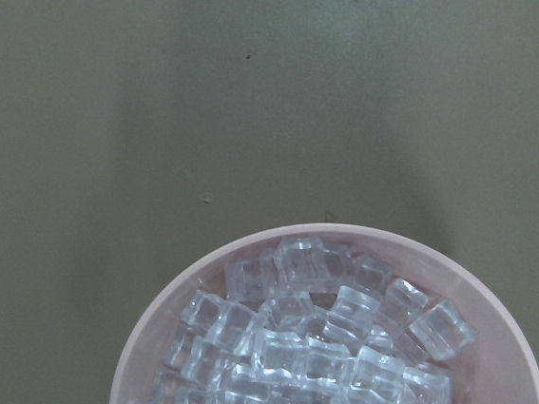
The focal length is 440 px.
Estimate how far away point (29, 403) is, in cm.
31.6
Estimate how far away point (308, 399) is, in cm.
23.0
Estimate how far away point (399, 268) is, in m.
0.233
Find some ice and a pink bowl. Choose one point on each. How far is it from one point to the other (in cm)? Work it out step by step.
Ice: at (426, 396), depth ≈ 23.5 cm
Pink bowl: at (495, 371), depth ≈ 21.6 cm
Offset in the image plane ≈ 3.3 cm
Depth offset = 23.5 - 21.6 = 1.9 cm
Total distance = sqrt(offset in the image plane^2 + depth offset^2) = sqrt(3.3^2 + 1.9^2) = 3.8 cm
